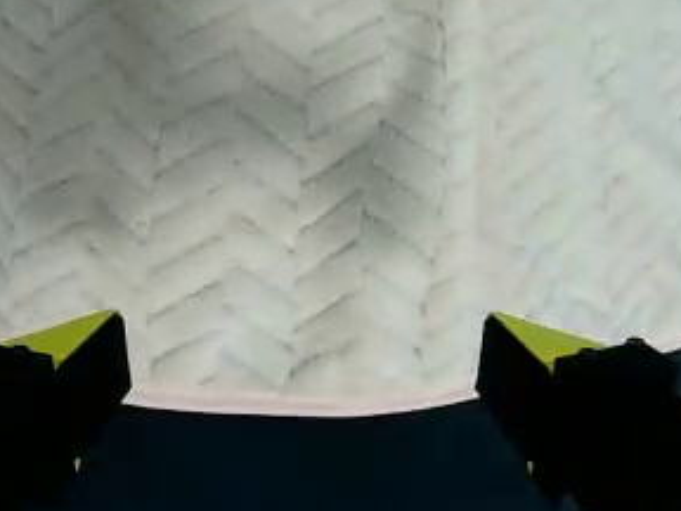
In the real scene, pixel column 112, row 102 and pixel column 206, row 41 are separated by 4.2 centimetres, point to point.
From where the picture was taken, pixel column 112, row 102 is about 16.2 centimetres away.
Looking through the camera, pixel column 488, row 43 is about 18.2 centimetres away.
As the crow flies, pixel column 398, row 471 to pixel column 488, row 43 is 17.5 centimetres.
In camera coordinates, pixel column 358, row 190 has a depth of 17.4 centimetres.
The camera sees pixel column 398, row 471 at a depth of 18.6 centimetres.
